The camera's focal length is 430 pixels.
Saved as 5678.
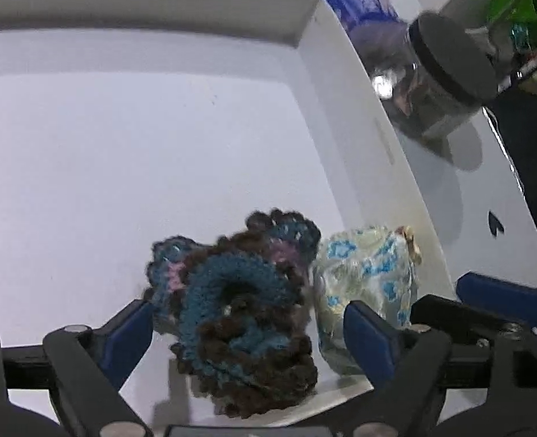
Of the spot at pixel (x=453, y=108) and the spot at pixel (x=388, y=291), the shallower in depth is the spot at pixel (x=388, y=291).
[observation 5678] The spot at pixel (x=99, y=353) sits 9.8 centimeters from the camera.
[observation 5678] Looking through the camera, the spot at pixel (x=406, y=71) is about 33.6 centimeters away.
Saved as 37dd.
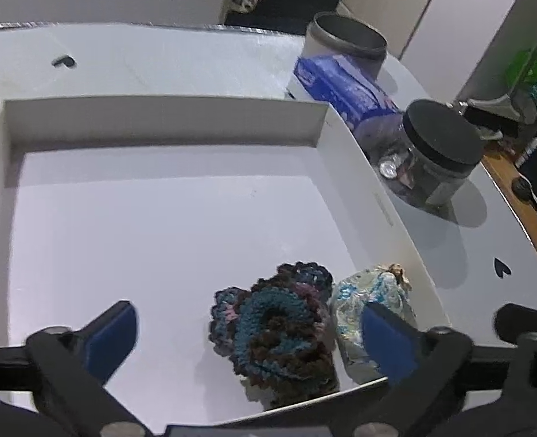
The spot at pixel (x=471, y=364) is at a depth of 8.7 centimeters.
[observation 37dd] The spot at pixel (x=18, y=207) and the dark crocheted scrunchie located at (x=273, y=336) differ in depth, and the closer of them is the dark crocheted scrunchie located at (x=273, y=336).
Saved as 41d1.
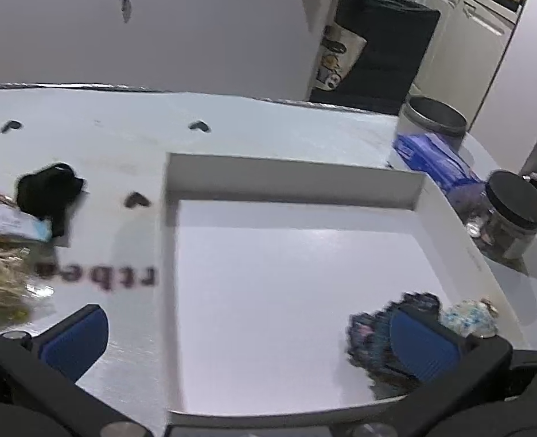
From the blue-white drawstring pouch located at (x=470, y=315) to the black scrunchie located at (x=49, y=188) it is 41.4 centimeters.
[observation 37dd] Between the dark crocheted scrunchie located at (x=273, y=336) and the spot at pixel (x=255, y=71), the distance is 37.2 centimeters.
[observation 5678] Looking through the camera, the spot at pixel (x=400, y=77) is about 34.7 centimeters away.
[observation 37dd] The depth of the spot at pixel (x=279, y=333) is 26.0 centimeters.
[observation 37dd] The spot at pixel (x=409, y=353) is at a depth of 10.5 centimeters.
